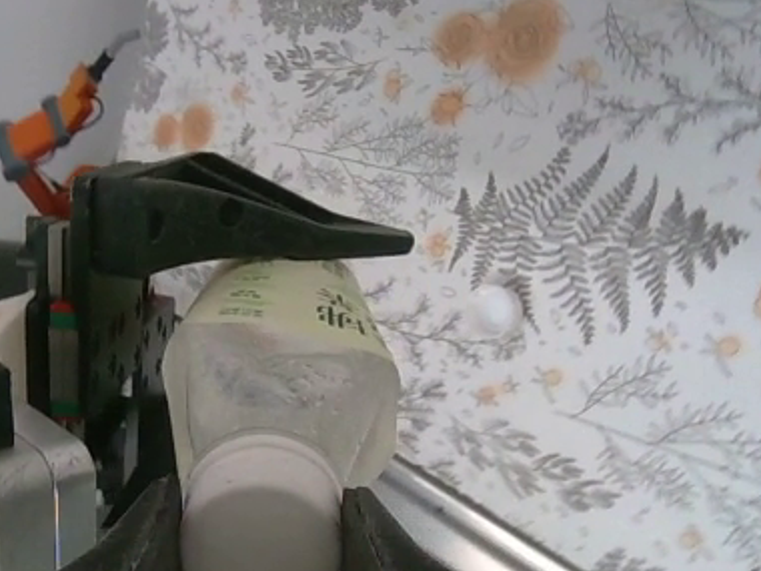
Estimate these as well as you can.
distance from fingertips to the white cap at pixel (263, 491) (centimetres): 1.6
